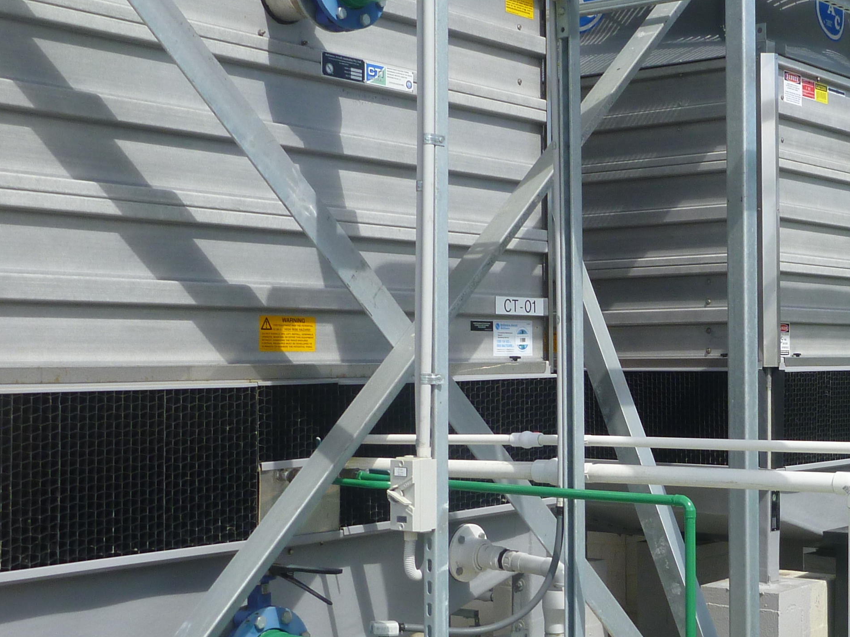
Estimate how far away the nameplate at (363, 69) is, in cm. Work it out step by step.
Opposite edges: (322, 62), (416, 83)
Real size ~ 30.1 cm
Size in pixels = sqrt((416 - 322)**2 + (83 - 62)**2) = 96 px
Focal length ~ 1460 px
Distance = focal length * real size / size in pixels = 1460 * 30.1 / 96 = 457.8 cm
